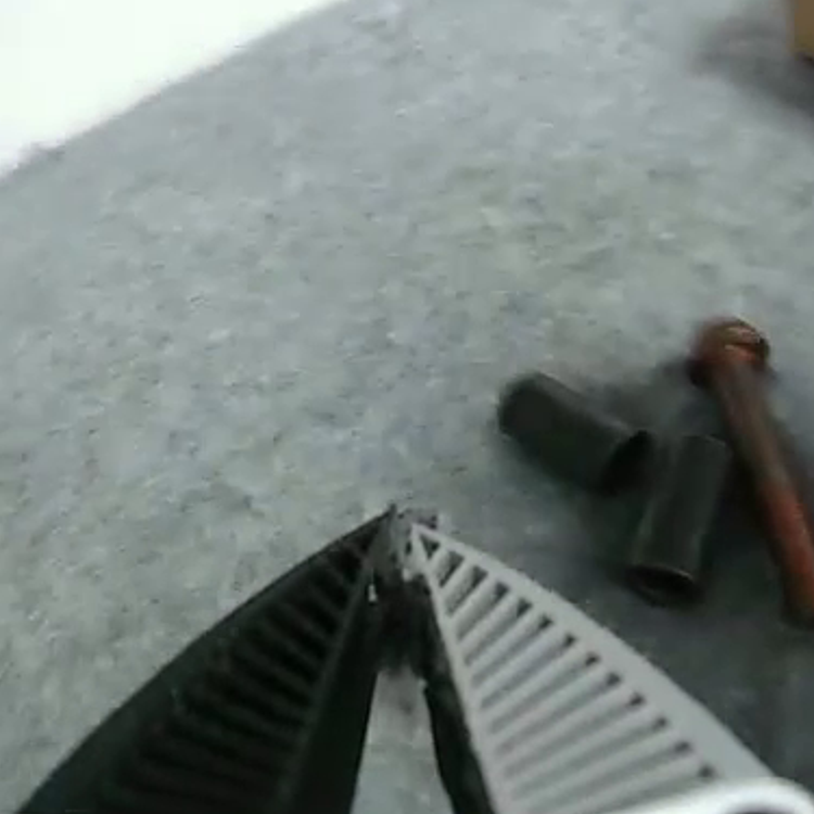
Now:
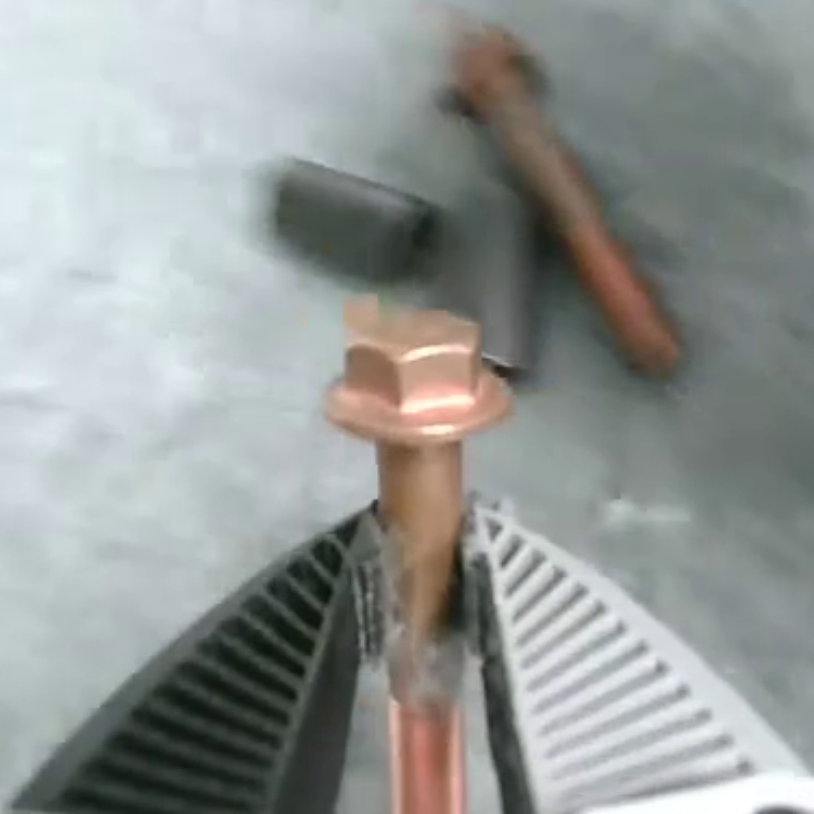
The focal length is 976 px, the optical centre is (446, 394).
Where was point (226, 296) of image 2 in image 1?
[445, 464]
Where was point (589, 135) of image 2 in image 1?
[800, 424]
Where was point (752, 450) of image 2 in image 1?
out of view
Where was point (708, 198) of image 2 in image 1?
out of view
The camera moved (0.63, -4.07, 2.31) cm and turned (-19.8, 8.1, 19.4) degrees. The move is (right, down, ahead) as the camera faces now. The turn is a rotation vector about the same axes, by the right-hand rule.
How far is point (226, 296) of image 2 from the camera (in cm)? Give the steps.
In image 1: (445, 464)
Lens distortion: small
Corrected for the turn = (445, 464) rotated by (19.8, -8.1, -19.4) degrees = (270, 145)
Shift in y = 145 − 296 = -151 px
Pixels from centre = 145 − 394 = -249 px
Depth = (focal length × move down − pixels from centre × move ahead) ÷ shift = (976 × (-4.07) − (-249) × 2.31) ÷ (-151) = (-3972.32 − (-575.19)) ÷ (-151) = -3397.13 ÷ (-151) = 22.5 cm
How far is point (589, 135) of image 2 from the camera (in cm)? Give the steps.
In image 1: (800, 424)
Lens distortion: small
Corrected for the turn = (800, 424) rotated by (19.8, -8.1, -19.4) degrees = (602, -15)
Shift in y = -15 − 135 = -150 px
Pixels from centre = -15 − 394 = -409 px
Depth = (focal length × move down − pixels from centre × move ahead) ÷ shift = (976 × (-4.07) − (-409) × 2.31) ÷ (-150) = (-3972.32 − (-944.79)) ÷ (-150) = -3027.53 ÷ (-150) = 20.2 cm
